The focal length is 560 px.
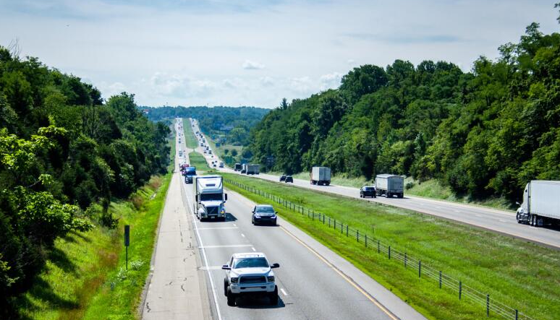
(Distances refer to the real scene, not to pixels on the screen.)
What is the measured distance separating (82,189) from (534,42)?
6477 cm

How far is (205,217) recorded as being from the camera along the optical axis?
51.1 m

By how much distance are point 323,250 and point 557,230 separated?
22036mm

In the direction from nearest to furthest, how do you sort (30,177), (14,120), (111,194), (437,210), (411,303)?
1. (411,303)
2. (30,177)
3. (14,120)
4. (437,210)
5. (111,194)

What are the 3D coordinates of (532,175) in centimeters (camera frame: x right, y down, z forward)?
(2665, 168, 5970)

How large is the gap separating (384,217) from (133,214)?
28.5m

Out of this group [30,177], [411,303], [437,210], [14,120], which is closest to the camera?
[411,303]

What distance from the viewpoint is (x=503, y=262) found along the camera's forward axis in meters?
35.5

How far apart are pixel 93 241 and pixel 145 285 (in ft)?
51.7

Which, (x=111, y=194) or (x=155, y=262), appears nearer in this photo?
(x=155, y=262)

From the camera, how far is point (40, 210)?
2617cm

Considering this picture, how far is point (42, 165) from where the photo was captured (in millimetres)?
37486

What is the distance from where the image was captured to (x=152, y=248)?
37055 millimetres

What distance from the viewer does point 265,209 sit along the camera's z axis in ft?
159

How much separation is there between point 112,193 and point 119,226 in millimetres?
23492

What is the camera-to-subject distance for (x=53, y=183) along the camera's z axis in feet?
113

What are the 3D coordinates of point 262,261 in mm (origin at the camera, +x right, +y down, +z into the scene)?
(-764, 4346, 24006)

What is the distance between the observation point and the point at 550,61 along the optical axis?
215 feet

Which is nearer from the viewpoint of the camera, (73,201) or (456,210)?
(73,201)

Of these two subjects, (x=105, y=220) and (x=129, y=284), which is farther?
(x=105, y=220)

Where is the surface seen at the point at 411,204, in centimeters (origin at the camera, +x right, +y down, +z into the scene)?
(1576, 538, 6753)

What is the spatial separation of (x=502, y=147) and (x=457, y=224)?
22.1m

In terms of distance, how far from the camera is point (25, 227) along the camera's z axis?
88.3ft
